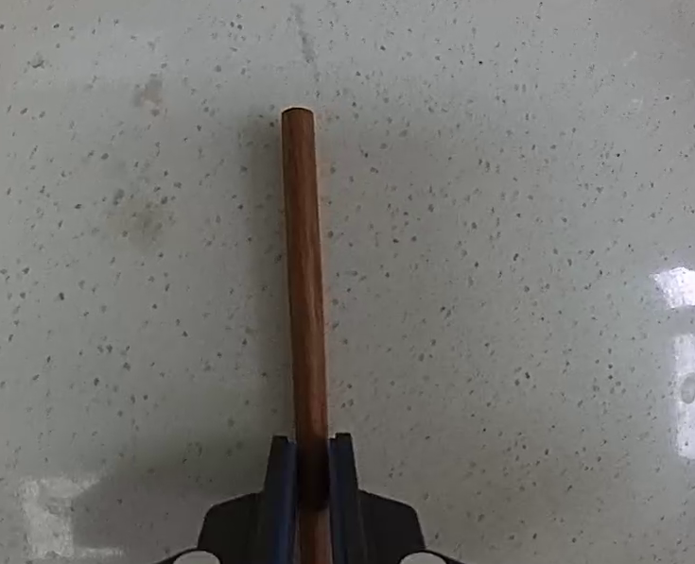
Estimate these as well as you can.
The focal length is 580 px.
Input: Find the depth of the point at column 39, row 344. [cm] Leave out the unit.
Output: 11.7
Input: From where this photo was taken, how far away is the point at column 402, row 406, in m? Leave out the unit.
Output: 0.135
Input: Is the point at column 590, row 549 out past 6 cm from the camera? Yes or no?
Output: Yes
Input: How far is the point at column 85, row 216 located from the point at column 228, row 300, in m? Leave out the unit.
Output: 0.039
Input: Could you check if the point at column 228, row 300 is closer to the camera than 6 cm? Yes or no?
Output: No
